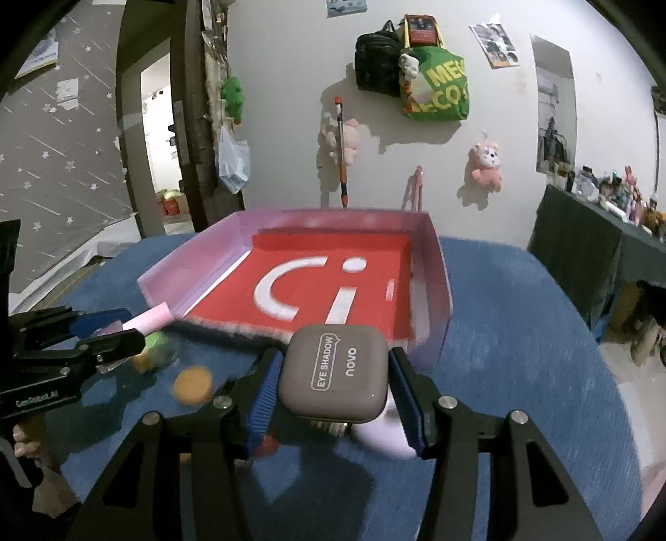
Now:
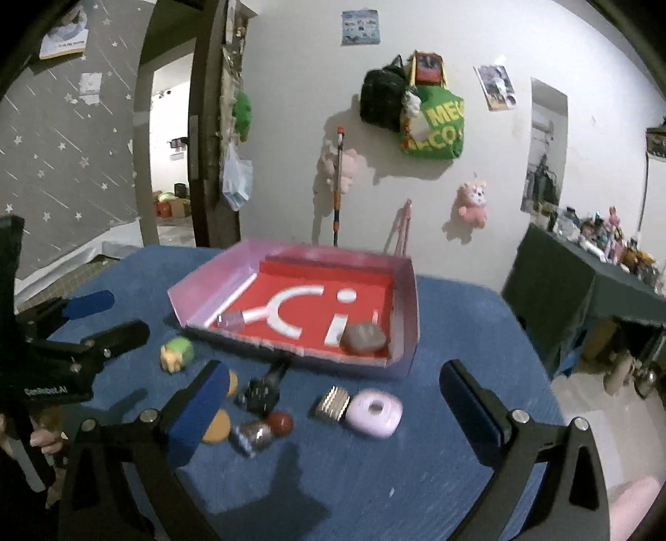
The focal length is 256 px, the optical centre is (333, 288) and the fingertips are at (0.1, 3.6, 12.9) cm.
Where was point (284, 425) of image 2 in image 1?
[267, 441]
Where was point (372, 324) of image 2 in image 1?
[387, 296]
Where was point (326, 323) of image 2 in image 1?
[328, 300]
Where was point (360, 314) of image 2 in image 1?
[371, 285]
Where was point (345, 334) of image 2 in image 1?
[352, 311]
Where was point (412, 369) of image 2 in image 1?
[444, 351]
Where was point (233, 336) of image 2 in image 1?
[205, 323]
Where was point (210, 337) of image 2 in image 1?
[182, 326]
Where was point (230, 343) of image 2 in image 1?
[205, 332]
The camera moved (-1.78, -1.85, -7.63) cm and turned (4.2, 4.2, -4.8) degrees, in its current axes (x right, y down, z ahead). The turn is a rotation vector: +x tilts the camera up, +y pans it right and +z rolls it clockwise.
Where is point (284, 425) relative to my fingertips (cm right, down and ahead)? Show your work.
Same point in image 1: (267, 441)
Lens distortion: too large to triangulate
Depth by eye: about 20.4 cm
Right of the camera: about -4.4 cm
Down from the camera: about 12.3 cm
From the fingertips = (right, down, depth) - fingertips = (-4.4, 12.3, 20.4) - (0.1, 3.6, 12.9) = (-4.5, 8.7, 7.5) cm
Would closing now pinch that exact spot? no
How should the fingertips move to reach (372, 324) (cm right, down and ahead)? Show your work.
Same point in image 1: (387, 296)
Lens distortion: small
With the camera's turn undone = (387, 296) rotated by (-4.2, -4.2, 4.8) degrees = (366, 318)
Disparity in x = 366 - 372 = -6 px, too small to triangulate
Depth by eye: about 33.5 cm
Right of the camera = (x - centre x) * depth / focal length = (372 - 333) * 33.5 / 256 = 5.1 cm
Down from the camera = (y - centre y) * depth / focal length = (324 - 288) * 33.5 / 256 = 4.7 cm
From the fingertips = (right, down, depth) - fingertips = (5.1, 4.7, 33.5) - (0.1, 3.6, 12.9) = (5.0, 1.1, 20.6) cm
Would closing now pinch that exact spot? no
